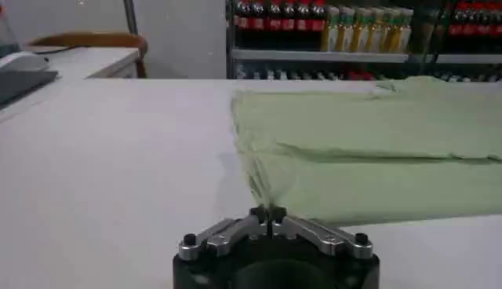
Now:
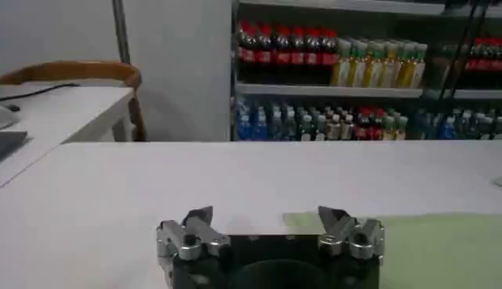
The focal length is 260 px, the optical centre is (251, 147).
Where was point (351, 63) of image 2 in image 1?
[340, 29]
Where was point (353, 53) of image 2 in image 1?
[342, 19]
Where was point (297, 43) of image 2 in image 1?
[288, 10]
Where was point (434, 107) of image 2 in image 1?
[417, 72]
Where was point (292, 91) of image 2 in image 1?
[284, 56]
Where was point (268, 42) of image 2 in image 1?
[261, 9]
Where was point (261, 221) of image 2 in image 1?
[220, 115]
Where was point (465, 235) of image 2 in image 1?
[359, 124]
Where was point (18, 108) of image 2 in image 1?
[47, 59]
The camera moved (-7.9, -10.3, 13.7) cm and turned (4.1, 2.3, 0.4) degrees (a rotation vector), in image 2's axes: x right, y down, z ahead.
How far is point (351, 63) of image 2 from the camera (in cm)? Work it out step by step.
Match in image 1: (340, 29)
Lens distortion: small
Corrected for the turn = (340, 29) rotated by (-4.1, -2.3, -0.4) degrees = (325, 52)
Shift in x = 325 - 351 = -26 px
Pixels from centre = 325 - 251 = 74 px
Depth = (focal length * move right - pixels from centre * move ahead) / shift = (260 * (-7.9) - 74 * 13.7) / (-26) = (-2054 - 1013.8) / (-26) = -3067.8 / (-26) = 118.0 cm
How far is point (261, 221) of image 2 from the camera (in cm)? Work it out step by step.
Match in image 1: (220, 115)
Lens distortion: small
Corrected for the turn = (220, 115) rotated by (-4.1, -2.3, -0.4) degrees = (209, 134)
Shift in y = 134 - 221 = -87 px
Pixels from centre = 134 - 147 = -13 px
Depth = (focal length * move down - pixels from centre * move ahead) / shift = (260 * (-10.3) - (-13) * 13.7) / (-87) = (-2678 - (-178.1)) / (-87) = -2499.9 / (-87) = 28.7 cm
